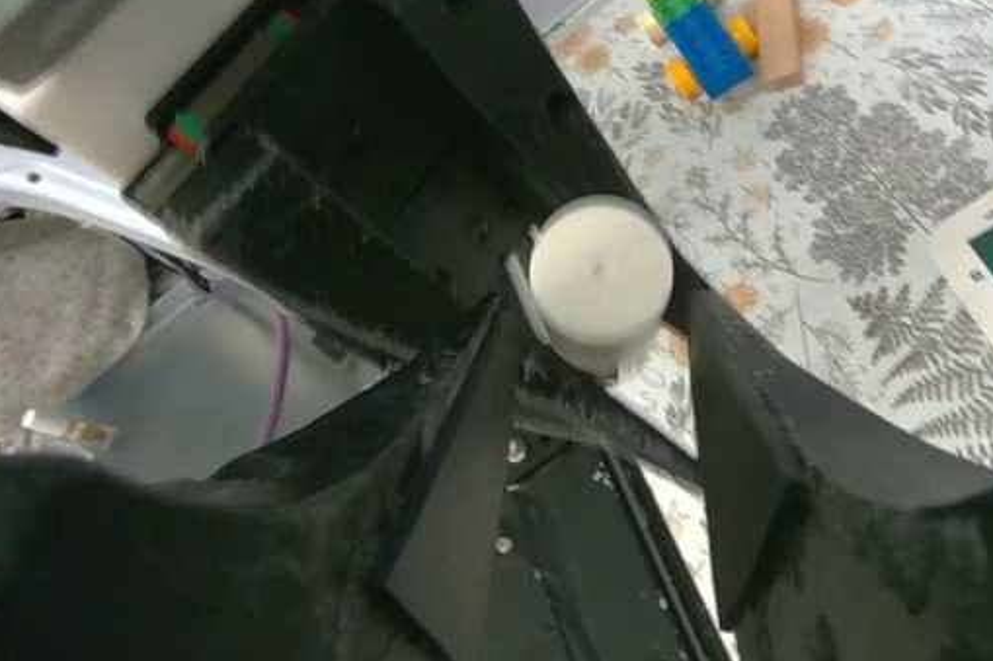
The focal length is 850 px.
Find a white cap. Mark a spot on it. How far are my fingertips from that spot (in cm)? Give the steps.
Where the fingertips would meet: at (600, 310), depth ~ 14.9 cm
White cap: at (599, 273), depth ~ 13.6 cm
Ahead = object depth - fingertip depth = 13.6 - 14.9 = -1.3 cm
Right of the fingertips ~ 0.0 cm
Down from the fingertips ~ -0.7 cm
Distance = sqrt(ahead**2 + right**2 + down**2) = sqrt((-1.3)**2 + 0.0**2 + (-0.7)**2) = 1.5 cm
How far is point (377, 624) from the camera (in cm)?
6.4
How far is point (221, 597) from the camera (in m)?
0.05
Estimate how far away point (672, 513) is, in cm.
45.3
